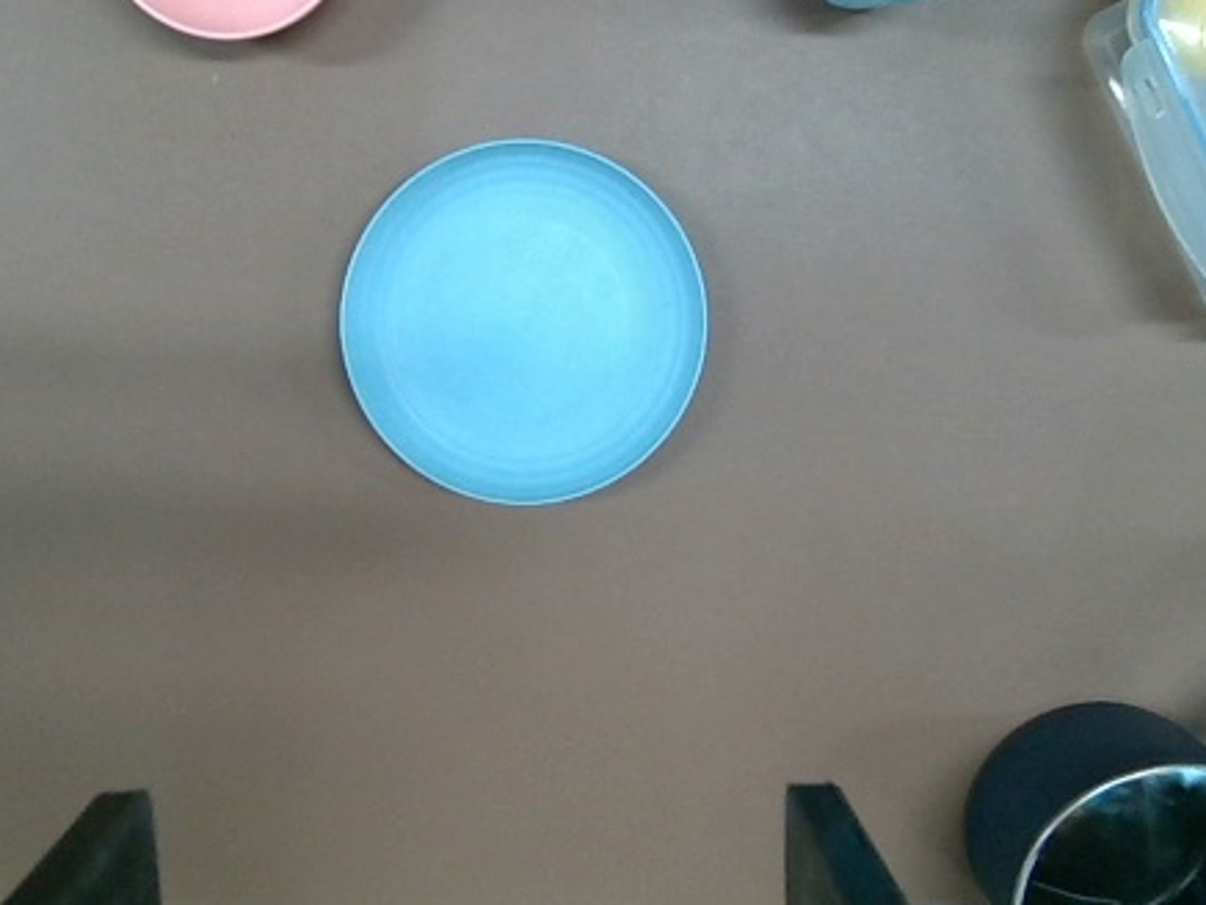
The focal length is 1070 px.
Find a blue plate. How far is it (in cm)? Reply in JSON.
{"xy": [522, 296], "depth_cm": 60.3}
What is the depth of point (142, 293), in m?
0.605
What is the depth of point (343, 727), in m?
0.645
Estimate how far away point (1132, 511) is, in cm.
62.2
